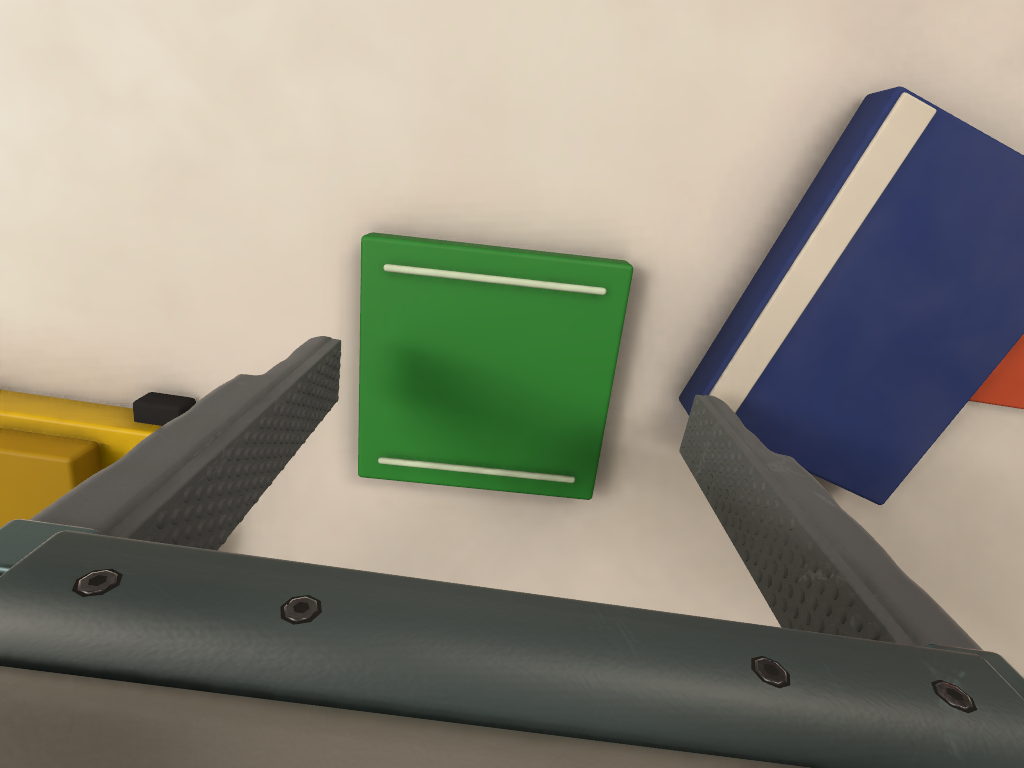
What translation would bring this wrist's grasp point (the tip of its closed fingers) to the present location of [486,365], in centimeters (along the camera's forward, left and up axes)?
(3.3, 1.2, 1.3)

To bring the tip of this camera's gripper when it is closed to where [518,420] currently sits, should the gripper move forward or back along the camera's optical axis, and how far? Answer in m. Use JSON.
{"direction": "forward", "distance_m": 0.042}

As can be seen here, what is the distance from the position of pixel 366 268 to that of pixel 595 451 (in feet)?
0.41

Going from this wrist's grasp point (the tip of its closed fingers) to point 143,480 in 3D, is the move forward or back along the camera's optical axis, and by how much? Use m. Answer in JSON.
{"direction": "back", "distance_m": 0.104}

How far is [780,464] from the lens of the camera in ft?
0.52

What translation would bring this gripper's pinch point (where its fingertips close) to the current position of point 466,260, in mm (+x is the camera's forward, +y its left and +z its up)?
(18, 20, 54)

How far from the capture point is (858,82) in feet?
0.71

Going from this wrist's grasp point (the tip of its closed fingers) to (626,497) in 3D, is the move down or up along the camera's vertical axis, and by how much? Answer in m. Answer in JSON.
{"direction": "down", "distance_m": 0.051}

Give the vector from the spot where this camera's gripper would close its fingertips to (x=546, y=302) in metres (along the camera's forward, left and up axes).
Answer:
(0.023, -0.013, 0.038)

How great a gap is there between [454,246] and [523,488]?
0.11m

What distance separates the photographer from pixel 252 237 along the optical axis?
239 mm

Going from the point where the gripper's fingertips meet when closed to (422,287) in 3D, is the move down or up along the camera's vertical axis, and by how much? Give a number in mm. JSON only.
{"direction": "up", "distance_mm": 44}

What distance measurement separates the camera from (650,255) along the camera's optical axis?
23.9 centimetres

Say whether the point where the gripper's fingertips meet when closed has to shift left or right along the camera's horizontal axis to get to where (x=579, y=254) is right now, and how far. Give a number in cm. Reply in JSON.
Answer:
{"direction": "right", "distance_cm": 2.7}

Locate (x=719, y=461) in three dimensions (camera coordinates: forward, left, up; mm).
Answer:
(178, -65, -24)

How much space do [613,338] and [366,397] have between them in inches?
4.31

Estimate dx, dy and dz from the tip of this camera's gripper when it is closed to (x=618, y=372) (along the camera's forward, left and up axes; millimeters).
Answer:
(49, -47, 10)

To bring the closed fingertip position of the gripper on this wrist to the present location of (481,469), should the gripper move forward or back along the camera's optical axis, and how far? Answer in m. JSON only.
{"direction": "forward", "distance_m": 0.048}

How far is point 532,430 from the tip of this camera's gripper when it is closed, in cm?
4.7

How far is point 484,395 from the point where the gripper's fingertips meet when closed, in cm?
4.0
